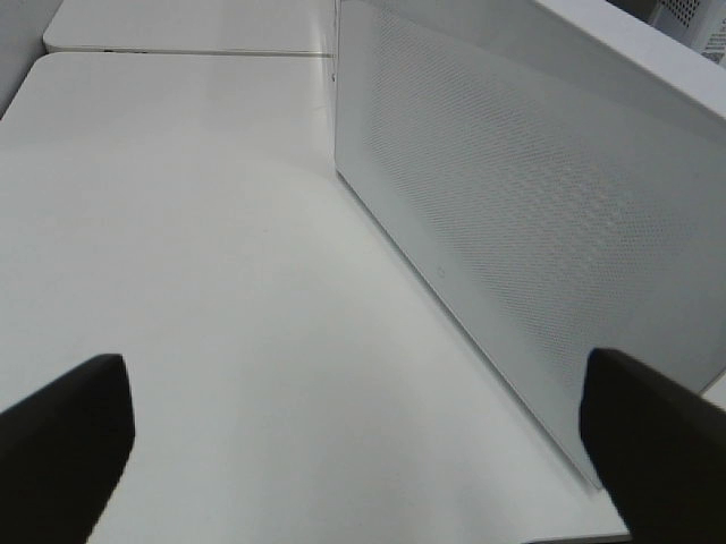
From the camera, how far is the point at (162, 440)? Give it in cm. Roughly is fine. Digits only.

37

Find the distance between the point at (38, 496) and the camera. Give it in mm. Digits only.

87

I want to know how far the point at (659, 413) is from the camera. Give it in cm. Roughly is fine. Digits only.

9

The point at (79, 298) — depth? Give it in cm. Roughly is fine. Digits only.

44

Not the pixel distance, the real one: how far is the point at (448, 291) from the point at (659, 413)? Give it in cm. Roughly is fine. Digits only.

34

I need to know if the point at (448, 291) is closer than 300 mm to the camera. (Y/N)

N

